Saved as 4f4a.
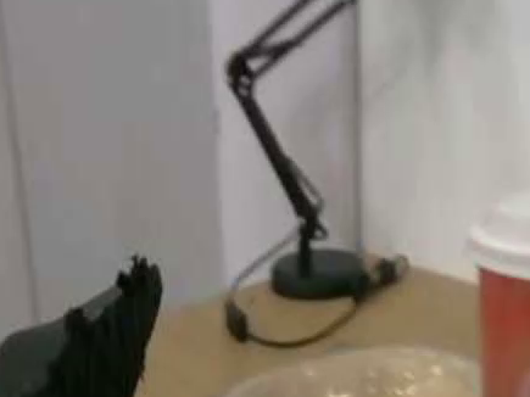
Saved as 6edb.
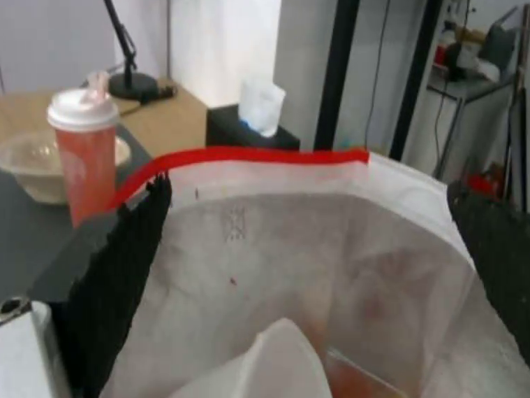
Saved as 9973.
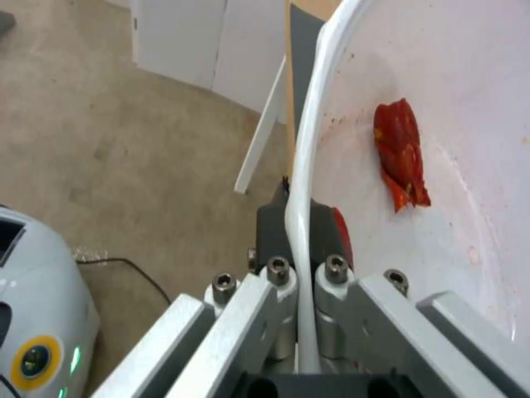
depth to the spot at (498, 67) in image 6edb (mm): 1860
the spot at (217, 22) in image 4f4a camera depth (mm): 1286
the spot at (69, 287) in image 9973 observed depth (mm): 681
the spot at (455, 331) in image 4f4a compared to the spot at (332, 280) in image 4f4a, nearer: spot at (455, 331) in image 4f4a
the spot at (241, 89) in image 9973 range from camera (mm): 1487
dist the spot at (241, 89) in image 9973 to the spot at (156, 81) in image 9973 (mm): 446
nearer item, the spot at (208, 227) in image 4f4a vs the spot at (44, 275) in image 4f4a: spot at (44, 275) in image 4f4a
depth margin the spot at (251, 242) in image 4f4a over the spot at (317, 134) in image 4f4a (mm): 203
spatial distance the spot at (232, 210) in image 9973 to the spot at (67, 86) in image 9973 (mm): 875
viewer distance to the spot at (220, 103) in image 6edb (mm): 1043
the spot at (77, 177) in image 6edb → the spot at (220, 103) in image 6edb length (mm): 597
